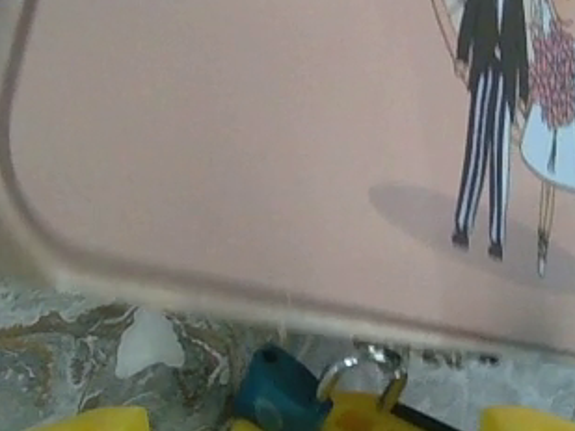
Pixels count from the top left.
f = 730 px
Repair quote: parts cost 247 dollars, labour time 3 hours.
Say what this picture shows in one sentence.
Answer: A pink tray-like item printed with a drawing of a dressed-up couple sits on a marbled surface, with a few small objects near its edge.
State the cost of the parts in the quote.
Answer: 247 dollars
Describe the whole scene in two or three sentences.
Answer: A pale pink item with a raised rim fills most of the view, and part of an illustrated couple is printed at its upper right. Below it is a grey and brown marbled surface with a teal object and a curved shiny metal piece next to something yellow. Yellow gripper tips show at the bottom edge.
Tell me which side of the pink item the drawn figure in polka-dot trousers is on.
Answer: The trousers are striped, not polka-dot, and that figure is on the right side.
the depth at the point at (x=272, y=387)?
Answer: 17.5 cm
